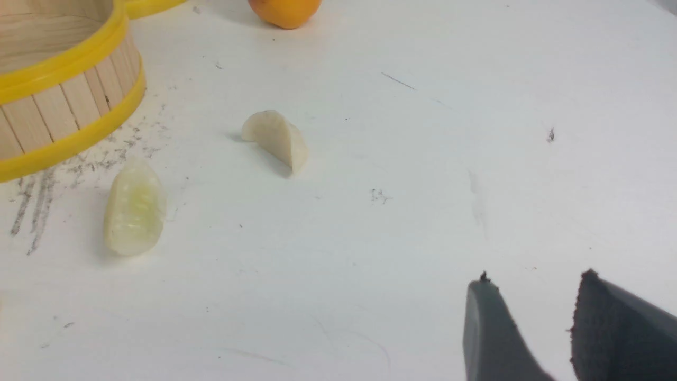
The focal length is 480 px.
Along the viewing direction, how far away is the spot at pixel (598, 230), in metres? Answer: 0.296
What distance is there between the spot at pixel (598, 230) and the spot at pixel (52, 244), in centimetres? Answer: 32.5
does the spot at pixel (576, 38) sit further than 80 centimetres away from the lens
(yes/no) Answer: no
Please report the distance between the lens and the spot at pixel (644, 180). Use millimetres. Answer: 332
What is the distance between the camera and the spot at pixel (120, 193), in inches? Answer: 10.8
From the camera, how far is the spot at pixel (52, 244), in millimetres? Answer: 279
